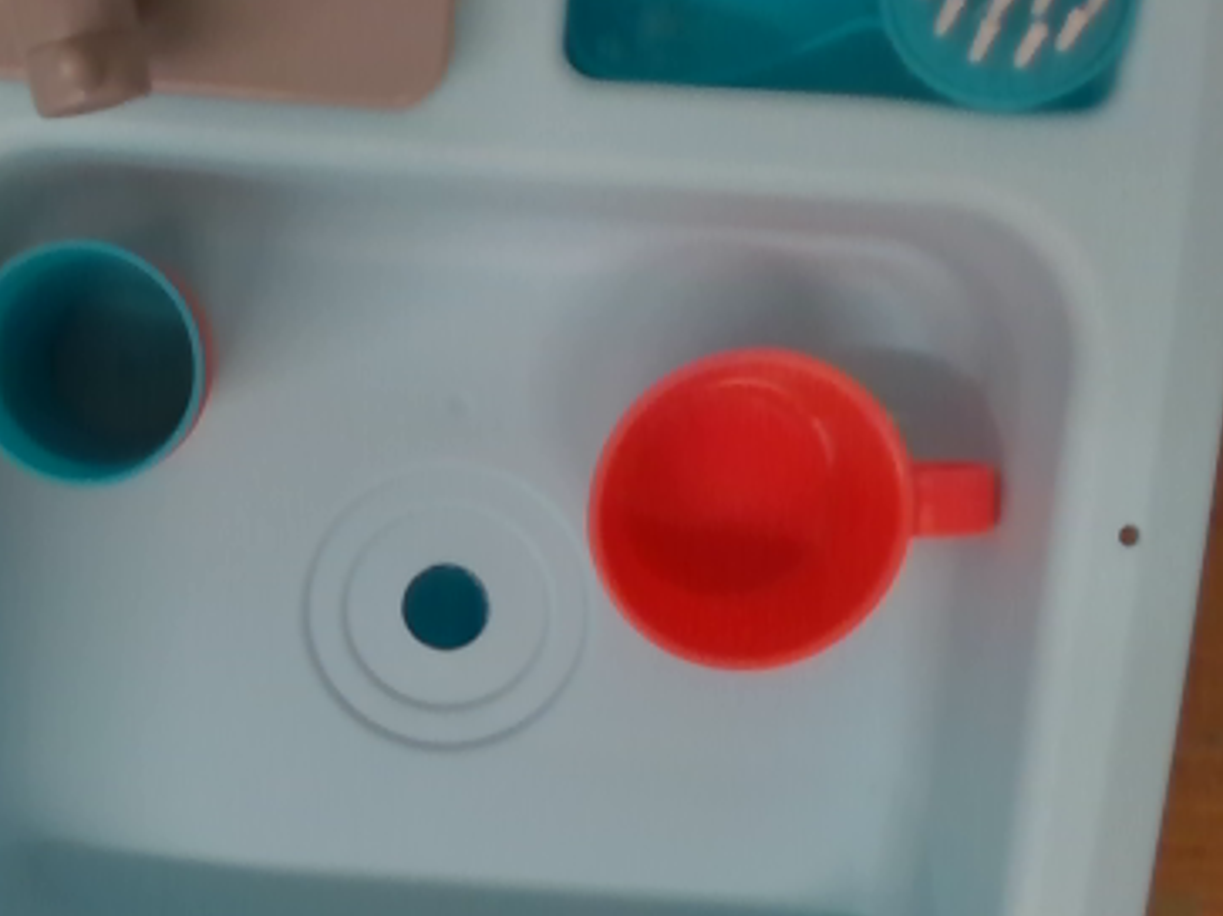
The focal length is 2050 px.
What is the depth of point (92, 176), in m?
0.389
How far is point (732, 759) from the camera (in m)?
0.429
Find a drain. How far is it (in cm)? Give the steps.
Location: (449, 580)
Opposite edges: (308, 609), (587, 609)
Apparent size = 587 - 308 = 279 px
True size ~ 5.8 cm
Depth = focal length * true size / apparent size = 2050 * 5.8 / 279 = 42.6 cm
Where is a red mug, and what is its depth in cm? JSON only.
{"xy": [763, 496], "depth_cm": 41.2}
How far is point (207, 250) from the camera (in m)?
0.409
